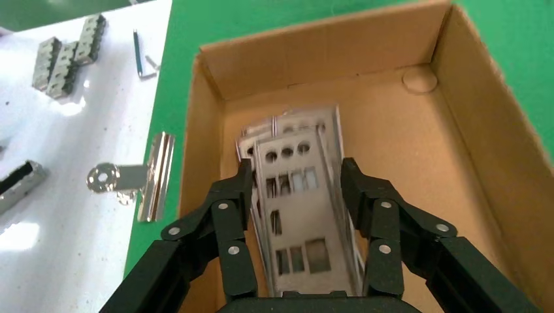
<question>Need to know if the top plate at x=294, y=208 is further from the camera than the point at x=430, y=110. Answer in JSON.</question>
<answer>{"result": false}</answer>
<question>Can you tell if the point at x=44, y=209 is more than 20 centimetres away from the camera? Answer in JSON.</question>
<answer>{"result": true}</answer>
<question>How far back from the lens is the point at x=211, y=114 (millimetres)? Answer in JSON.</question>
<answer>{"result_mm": 215}</answer>
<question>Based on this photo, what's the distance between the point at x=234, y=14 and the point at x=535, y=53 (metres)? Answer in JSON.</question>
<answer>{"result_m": 0.27}</answer>
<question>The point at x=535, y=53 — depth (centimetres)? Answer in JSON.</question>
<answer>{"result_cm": 22}</answer>
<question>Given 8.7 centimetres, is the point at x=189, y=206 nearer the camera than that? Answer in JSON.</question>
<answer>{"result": false}</answer>
